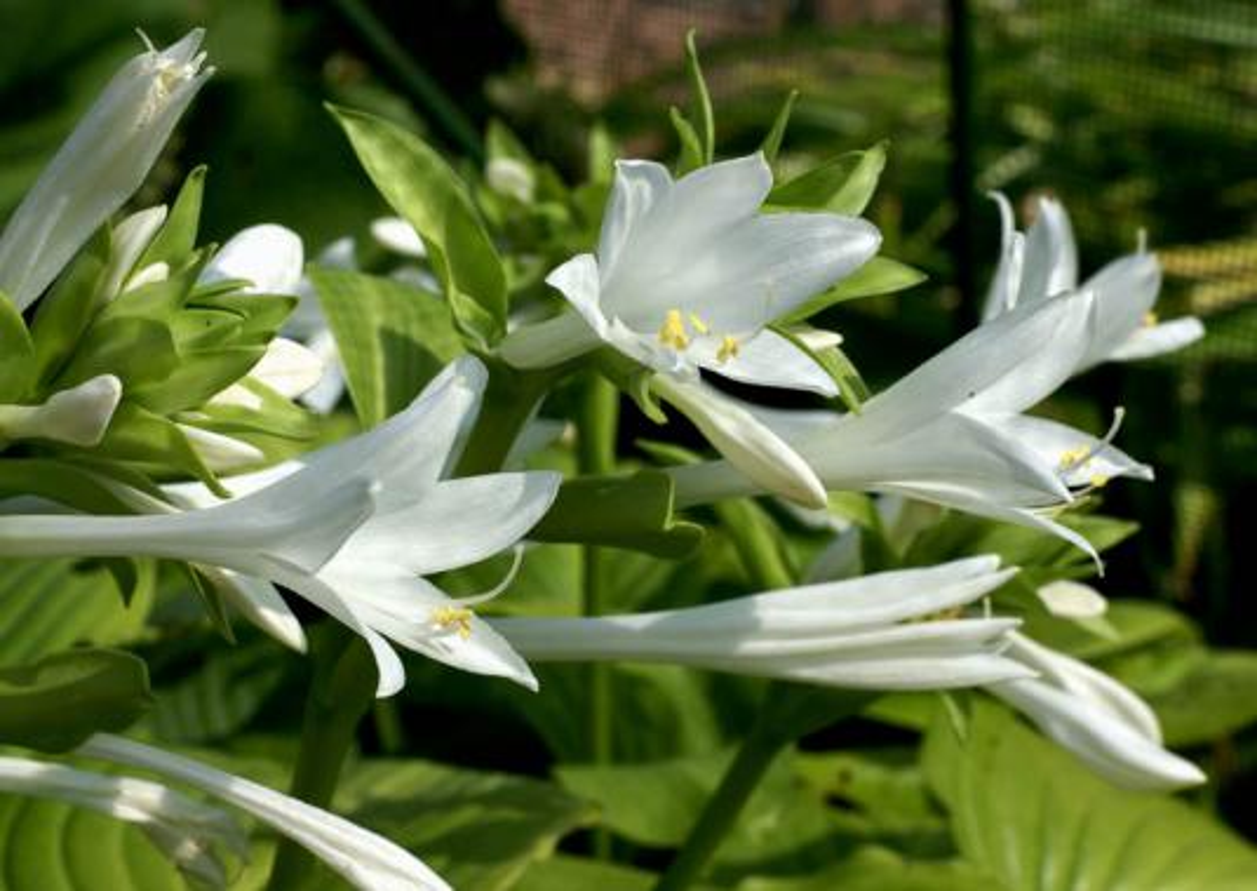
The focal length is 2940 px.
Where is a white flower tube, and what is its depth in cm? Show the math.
Position in the image: (807, 633)
Edge pixels: (511, 638), (1013, 624)
Size in the image = √((1013 - 511)² + (638 - 624)²) = 502 px
Real size ≈ 9.5 cm
Distance from the camera = focal length × real size / size in the image = 2940 × 9.5 / 502 = 55.6 cm
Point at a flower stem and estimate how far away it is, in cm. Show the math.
Position in the image: (593, 560)
Edge pixels: (597, 377), (597, 856)
Size in the image = 856 - 377 = 479 px
Real size ≈ 12.6 cm
Distance from the camera = focal length × real size / size in the image = 2940 × 12.6 / 479 = 77.3 cm
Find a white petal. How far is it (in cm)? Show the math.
Position in the image: (454, 523)
Edge pixels: (334, 560), (558, 490)
Size in the image = √((558 - 334)² + (560 - 490)²) = 235 px
Real size ≈ 4.0 cm
Distance from the camera = focal length × real size / size in the image = 2940 × 4.0 / 235 = 50.0 cm
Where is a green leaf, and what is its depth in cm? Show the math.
Position in the image: (435, 219)
Edge pixels: (346, 109), (503, 332)
Size in the image = √((503 - 346)² + (332 - 109)²) = 273 px
Real size ≈ 5.1 cm
Distance from the camera = focal length × real size / size in the image = 2940 × 5.1 / 273 = 54.9 cm
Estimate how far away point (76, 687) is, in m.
0.497
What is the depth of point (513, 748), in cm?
94.0
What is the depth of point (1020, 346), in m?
0.538
